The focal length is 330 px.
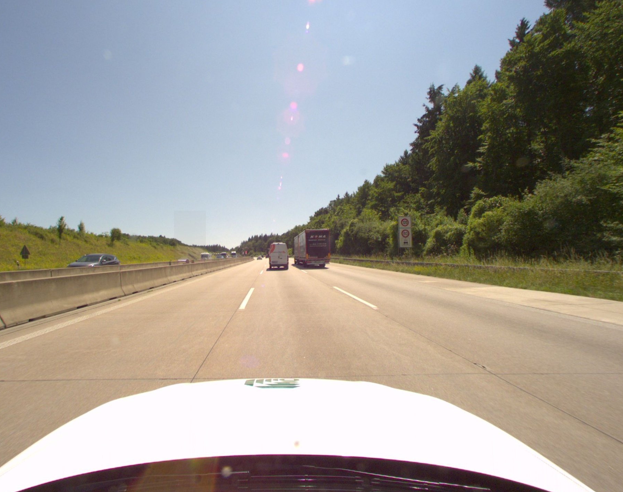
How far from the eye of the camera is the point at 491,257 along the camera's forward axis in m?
23.6

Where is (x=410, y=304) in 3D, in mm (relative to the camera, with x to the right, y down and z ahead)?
(2798, 1698, 10253)

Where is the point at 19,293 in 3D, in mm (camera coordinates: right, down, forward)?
(-7069, 1123, 7172)

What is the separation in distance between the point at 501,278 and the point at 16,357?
57.1 feet

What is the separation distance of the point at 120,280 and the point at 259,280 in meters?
8.64

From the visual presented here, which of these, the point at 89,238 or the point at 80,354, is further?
the point at 89,238

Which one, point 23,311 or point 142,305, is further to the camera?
point 142,305

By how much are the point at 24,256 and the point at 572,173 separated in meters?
45.0

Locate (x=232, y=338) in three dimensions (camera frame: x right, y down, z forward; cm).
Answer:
(-149, 169, 604)

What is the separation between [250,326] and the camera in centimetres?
714

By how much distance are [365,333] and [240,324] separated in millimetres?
2643

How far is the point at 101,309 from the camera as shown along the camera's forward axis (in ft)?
30.9

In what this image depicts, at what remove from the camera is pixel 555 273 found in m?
13.9

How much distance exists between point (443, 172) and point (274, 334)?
5698 centimetres

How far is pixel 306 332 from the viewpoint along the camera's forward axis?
6527 mm

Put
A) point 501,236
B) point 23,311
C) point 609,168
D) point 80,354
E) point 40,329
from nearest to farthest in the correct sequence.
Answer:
point 80,354
point 40,329
point 23,311
point 609,168
point 501,236

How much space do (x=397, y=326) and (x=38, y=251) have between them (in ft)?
166

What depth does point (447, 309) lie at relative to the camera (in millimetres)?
9240

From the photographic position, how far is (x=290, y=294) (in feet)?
41.4

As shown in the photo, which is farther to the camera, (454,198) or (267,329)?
(454,198)

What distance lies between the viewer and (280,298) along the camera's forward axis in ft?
38.6

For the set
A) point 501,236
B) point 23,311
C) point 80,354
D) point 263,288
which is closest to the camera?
point 80,354

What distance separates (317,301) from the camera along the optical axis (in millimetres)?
10792
